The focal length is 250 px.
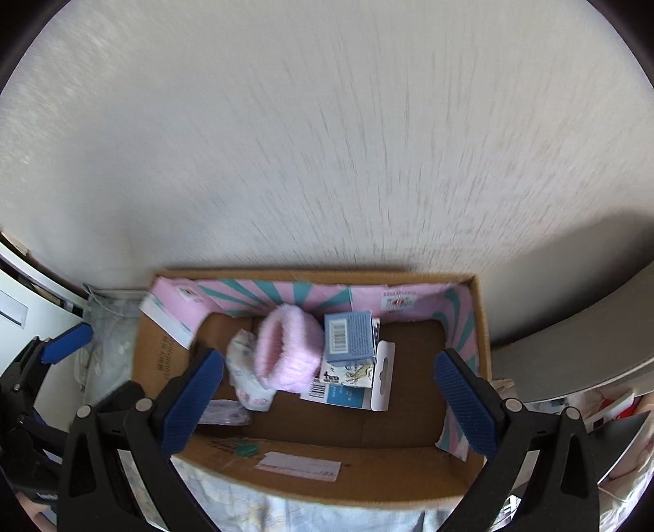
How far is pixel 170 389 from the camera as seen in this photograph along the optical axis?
0.226ft

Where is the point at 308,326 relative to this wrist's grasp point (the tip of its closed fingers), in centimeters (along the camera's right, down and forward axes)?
(-1.6, 0.5, 8.5)

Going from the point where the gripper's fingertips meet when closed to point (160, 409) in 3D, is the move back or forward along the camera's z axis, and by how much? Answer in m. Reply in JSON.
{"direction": "back", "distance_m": 0.070}

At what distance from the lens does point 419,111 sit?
0.083 m

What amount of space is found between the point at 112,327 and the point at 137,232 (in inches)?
12.24

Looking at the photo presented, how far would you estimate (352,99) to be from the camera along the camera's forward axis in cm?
8.2

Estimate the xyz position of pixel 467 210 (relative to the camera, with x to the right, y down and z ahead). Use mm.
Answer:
(89, -43, 135)

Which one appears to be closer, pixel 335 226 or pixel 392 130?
pixel 392 130

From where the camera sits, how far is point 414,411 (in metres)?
0.208

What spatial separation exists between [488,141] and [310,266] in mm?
169

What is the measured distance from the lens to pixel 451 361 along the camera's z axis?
88mm

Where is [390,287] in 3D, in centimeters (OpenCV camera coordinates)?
(4.8, 0.6, 18.4)

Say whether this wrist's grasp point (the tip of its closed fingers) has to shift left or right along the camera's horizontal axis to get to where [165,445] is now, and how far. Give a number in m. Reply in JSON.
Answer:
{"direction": "left", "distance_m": 0.050}

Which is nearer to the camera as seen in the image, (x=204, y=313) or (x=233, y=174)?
(x=233, y=174)

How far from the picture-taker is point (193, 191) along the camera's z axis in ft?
0.441

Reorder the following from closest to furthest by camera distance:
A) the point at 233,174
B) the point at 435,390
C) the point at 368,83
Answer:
the point at 368,83
the point at 233,174
the point at 435,390

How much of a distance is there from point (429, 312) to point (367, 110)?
0.624 ft

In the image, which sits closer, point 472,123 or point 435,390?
point 472,123

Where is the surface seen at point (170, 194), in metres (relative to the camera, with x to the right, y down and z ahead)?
(-0.102, -0.056, 0.134)

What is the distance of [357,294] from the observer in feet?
0.639

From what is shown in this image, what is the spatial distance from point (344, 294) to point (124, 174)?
0.613 feet

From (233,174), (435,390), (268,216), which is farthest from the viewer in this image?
(435,390)

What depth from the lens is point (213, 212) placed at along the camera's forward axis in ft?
0.504

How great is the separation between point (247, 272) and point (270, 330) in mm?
54

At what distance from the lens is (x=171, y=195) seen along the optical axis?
0.445 ft

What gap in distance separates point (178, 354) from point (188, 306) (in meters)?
0.059

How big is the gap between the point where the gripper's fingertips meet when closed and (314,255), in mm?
91
